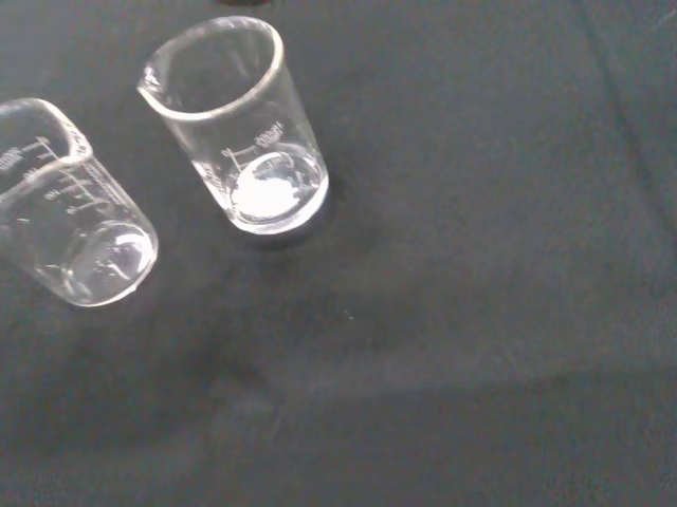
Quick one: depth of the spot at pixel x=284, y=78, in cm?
29.8 centimeters
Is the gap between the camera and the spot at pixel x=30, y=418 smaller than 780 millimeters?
yes
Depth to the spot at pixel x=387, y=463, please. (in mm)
280 millimeters
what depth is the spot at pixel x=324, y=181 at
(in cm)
36.2 centimeters
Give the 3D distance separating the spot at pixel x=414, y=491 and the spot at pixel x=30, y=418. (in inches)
7.8 inches
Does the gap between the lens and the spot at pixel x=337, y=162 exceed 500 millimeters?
no
